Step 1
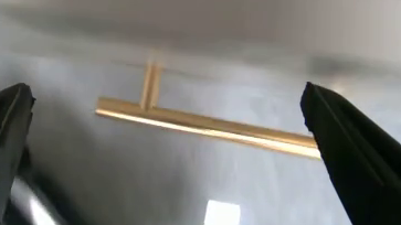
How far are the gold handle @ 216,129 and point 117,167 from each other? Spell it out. Fifteen inches
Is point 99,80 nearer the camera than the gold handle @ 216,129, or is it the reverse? The gold handle @ 216,129
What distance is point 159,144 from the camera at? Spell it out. Twenty-five inches
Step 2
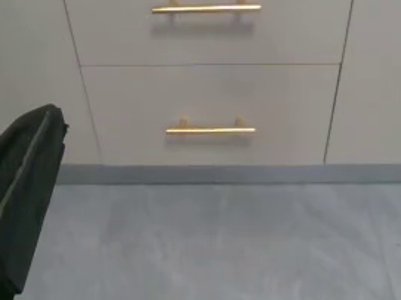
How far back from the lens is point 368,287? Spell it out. Thirty-two inches
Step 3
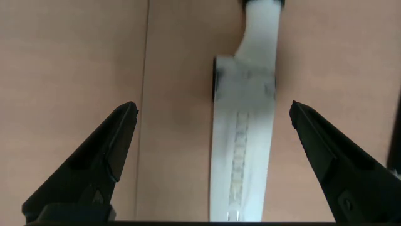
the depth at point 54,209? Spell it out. Two inches
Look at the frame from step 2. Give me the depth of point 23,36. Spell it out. Thirty inches
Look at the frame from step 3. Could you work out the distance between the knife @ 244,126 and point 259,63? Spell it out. Two inches
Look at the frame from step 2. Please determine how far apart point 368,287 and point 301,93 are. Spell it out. Fourteen inches
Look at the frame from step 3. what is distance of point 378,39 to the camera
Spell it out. Six inches
